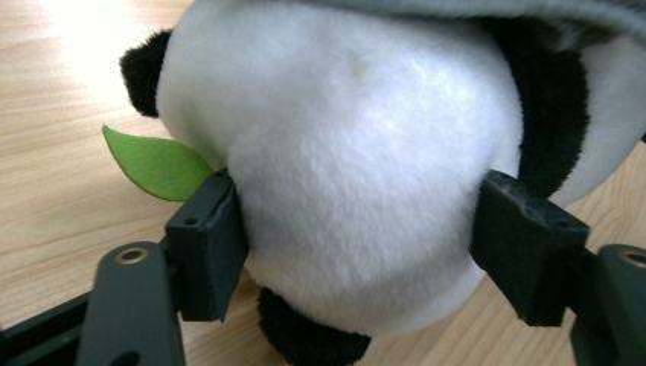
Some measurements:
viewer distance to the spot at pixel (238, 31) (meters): 0.088
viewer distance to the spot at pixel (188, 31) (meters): 0.095
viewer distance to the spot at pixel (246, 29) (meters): 0.088
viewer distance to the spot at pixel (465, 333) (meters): 0.157
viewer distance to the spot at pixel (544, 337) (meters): 0.170
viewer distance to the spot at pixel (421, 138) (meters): 0.082
